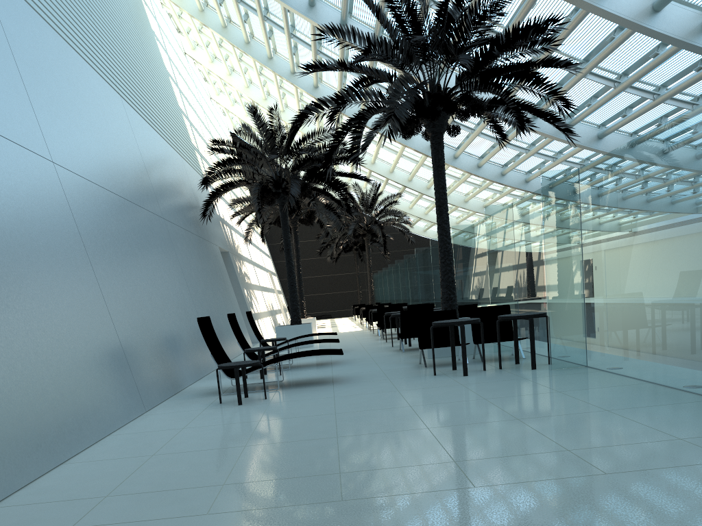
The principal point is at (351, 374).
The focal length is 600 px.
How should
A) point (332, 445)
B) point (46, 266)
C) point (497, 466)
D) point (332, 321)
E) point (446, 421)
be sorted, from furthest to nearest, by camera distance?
point (332, 321) > point (46, 266) > point (446, 421) > point (332, 445) > point (497, 466)

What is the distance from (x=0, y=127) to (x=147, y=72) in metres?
11.3

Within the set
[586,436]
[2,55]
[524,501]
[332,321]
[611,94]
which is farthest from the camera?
[332,321]

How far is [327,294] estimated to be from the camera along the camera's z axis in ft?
136

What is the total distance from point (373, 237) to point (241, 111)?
36.2 feet

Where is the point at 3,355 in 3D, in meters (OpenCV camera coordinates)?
(-2.86, -0.16, 4.92)

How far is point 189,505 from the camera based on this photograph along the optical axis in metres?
3.83

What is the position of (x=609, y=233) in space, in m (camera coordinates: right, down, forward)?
(3.12, -1.70, 7.20)

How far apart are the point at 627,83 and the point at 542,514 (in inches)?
522

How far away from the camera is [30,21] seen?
816 cm

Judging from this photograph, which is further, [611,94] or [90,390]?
[611,94]

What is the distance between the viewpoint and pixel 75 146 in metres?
8.32

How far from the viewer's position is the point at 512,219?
35.2ft

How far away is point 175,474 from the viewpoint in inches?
181

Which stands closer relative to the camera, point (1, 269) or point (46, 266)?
point (1, 269)

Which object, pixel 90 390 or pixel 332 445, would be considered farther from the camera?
pixel 90 390

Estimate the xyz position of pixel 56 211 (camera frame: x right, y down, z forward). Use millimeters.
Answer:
(-3426, -1889, 6955)

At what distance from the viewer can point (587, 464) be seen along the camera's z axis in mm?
3925

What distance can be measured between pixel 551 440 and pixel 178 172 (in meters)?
14.0

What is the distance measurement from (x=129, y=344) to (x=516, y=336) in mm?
5575

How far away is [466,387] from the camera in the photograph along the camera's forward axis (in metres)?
7.42

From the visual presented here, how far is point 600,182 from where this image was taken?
7298 mm

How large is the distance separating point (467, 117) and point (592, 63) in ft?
14.0
